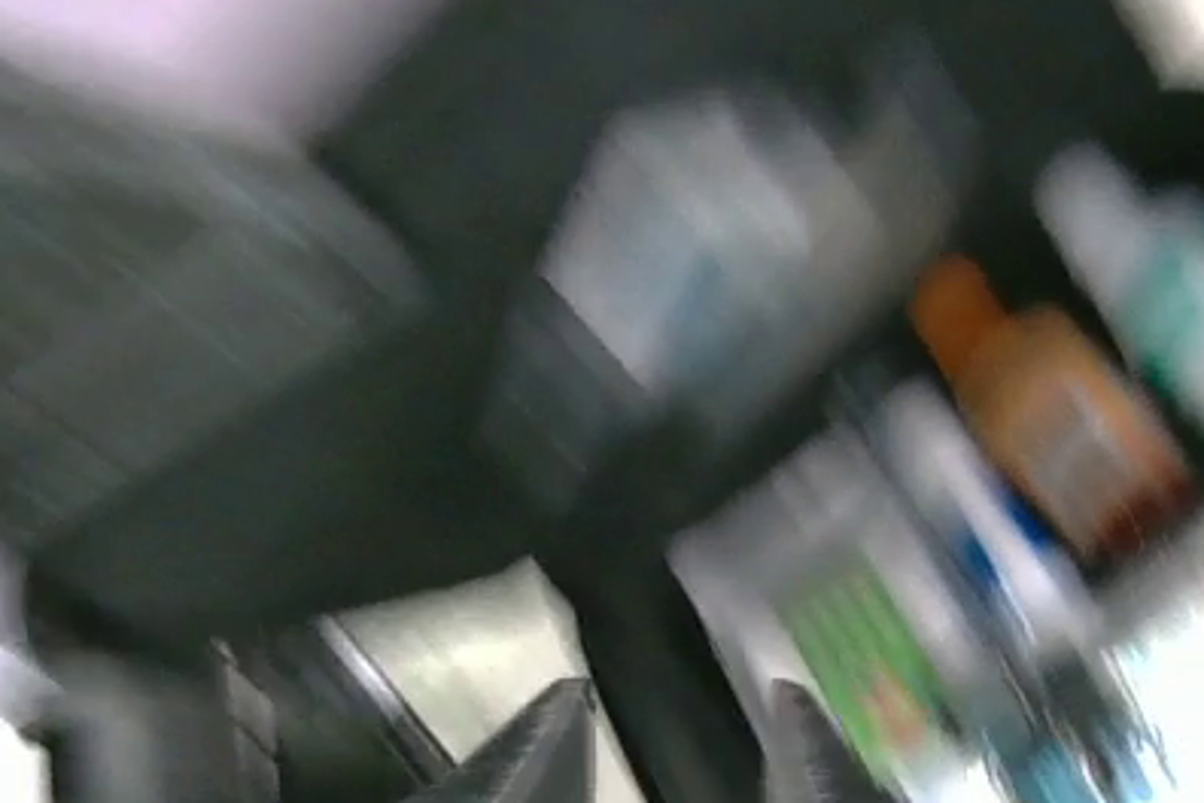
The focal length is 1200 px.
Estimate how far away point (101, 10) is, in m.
0.552
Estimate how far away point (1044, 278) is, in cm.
37.8
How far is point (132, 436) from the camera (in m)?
0.186
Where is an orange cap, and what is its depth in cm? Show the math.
Location: (956, 308)
Endpoints: (925, 341), (987, 278)
Apparent size = √((987 − 925)² + (341 − 278)²) = 88 px
Real size ≈ 2.8 cm
Depth = focal length × real size ÷ apparent size = 1200 × 2.8 ÷ 88 = 38.2 cm
